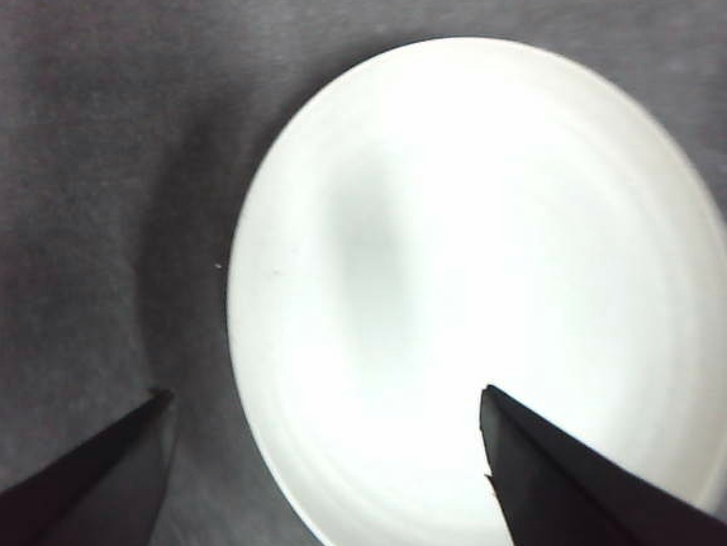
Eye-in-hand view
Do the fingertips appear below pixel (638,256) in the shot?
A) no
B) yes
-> B) yes
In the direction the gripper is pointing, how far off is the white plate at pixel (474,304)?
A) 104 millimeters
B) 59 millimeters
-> A) 104 millimeters
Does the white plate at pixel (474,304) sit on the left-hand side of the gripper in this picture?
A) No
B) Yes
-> A) No
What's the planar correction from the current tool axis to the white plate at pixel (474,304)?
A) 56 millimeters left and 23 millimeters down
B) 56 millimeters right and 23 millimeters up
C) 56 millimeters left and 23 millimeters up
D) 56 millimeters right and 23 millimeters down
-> D) 56 millimeters right and 23 millimeters down
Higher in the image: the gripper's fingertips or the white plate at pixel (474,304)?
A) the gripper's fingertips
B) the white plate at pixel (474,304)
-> B) the white plate at pixel (474,304)
